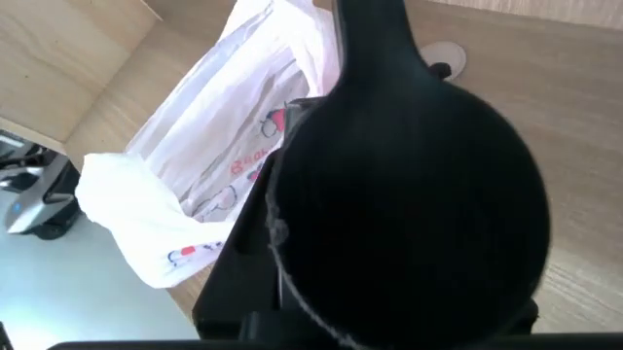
In this picture, how far from the camera is the spot at [149, 95]? (in mm)
Answer:
530 millimeters
please estimate depth for the spot at [139, 191]
(in mm)
Answer:
302 millimeters
In the actual world, the spot at [602, 262] is how far from the spot at [139, 191]? (in mm)
Answer:
383 millimeters
